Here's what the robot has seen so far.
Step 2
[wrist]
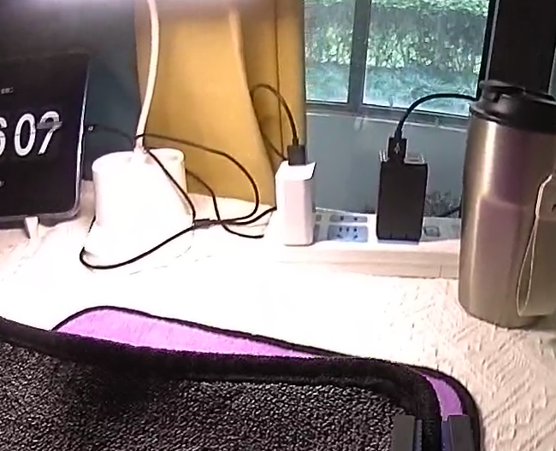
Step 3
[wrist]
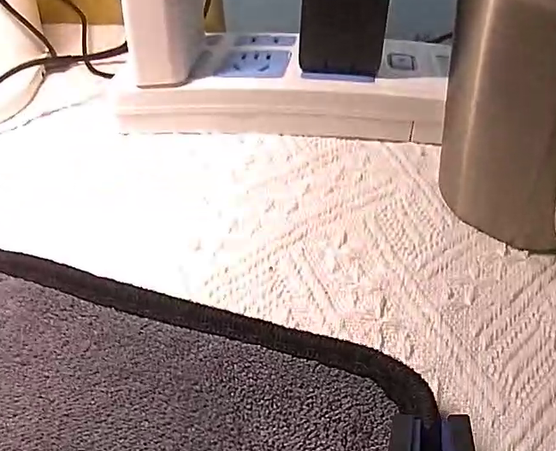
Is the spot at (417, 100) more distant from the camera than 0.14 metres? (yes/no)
Yes.
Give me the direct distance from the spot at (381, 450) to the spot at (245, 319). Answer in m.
About 0.057 metres.
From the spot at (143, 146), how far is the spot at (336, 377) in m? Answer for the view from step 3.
About 0.153 metres.
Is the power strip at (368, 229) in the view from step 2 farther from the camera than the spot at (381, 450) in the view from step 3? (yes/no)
Yes.
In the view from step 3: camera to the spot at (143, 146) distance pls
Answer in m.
About 0.244 metres.
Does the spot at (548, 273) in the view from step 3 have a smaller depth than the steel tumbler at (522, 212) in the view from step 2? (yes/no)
Yes.
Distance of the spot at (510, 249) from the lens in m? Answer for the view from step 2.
About 0.327 metres.
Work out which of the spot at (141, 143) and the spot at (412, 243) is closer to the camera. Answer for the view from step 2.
The spot at (412, 243).
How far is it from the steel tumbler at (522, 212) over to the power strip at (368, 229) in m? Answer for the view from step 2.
About 0.160 metres.
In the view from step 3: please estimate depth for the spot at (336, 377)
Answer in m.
About 0.141 metres.
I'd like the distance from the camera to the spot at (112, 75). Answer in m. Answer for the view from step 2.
About 0.549 metres.
